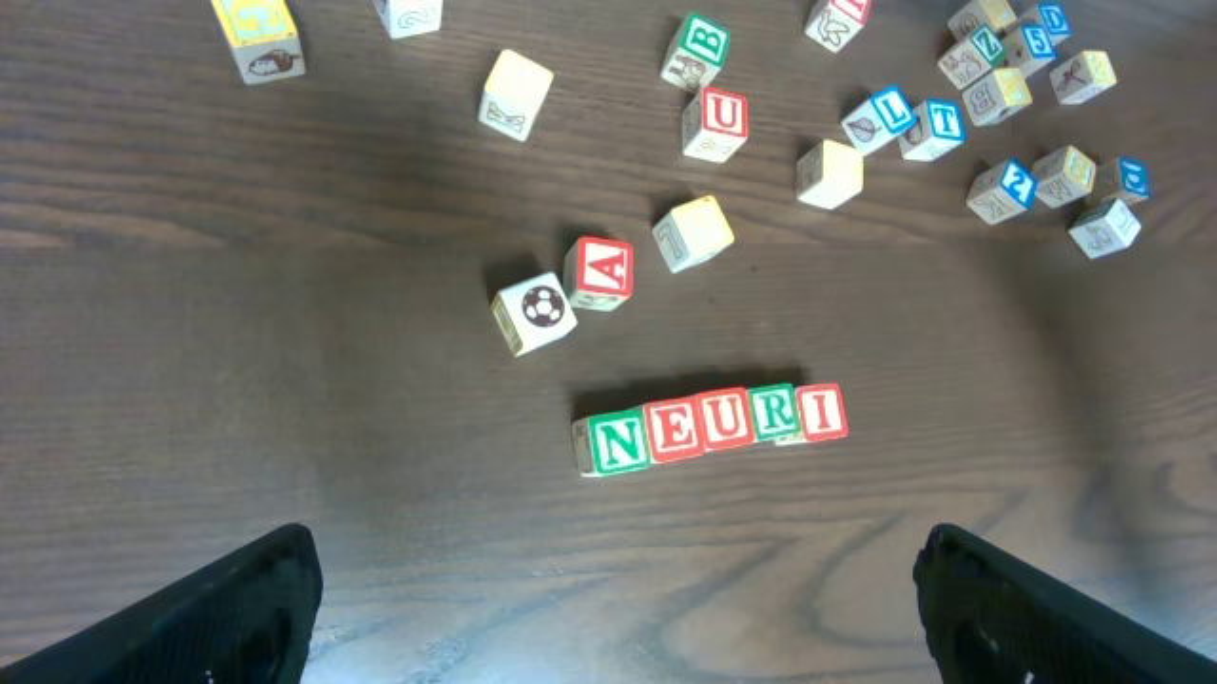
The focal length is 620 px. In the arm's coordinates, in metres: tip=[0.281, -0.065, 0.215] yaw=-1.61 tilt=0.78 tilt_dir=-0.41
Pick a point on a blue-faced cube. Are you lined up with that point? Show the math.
Blue-faced cube: pixel (936, 135)
Going straight down, the gripper lands at: (455, 523)
Error right in the image ~ 0.302 m
Error up in the image ~ 0.257 m
Image right, in the arm's axes = (cos(yaw), sin(yaw)) = (cos(-1.61), sin(-1.61)) = (-0.039, -0.999)
Image up, in the arm's axes = (-sin(yaw), cos(yaw)) = (0.999, -0.039)
Move = error right * image right + error up * image up = 0.302 * (-0.039, -0.999) + 0.257 * (0.999, -0.039) = (0.245, -0.312) m
Target = tip + move = (0.281, -0.065) + (0.245, -0.312) = (0.526, -0.377) m
Length of the move = sqrt(0.245**2 + (-0.312)**2) = 0.397 m
Lined up (within 0.02 m)? 0.397 >= 0.02, so no
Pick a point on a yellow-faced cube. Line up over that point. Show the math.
Yellow-faced cube: pixel (830, 164)
Going straight down, the gripper lands at: (455, 523)
Error right in the image ~ 0.210 m
Error up in the image ~ 0.216 m
Image right, in the arm's axes = (cos(yaw), sin(yaw)) = (cos(-1.61), sin(-1.61)) = (-0.039, -0.999)
Image up, in the arm's axes = (-sin(yaw), cos(yaw)) = (0.999, -0.039)
Move = error right * image right + error up * image up = 0.210 * (-0.039, -0.999) + 0.216 * (0.999, -0.039) = (0.208, -0.218) m
Target = tip + move = (0.281, -0.065) + (0.208, -0.218) = (0.489, -0.283) m
Length of the move = sqrt(0.208**2 + (-0.218)**2) = 0.301 m
Already lined up (within 0.02 m)? 0.301 >= 0.02, so no
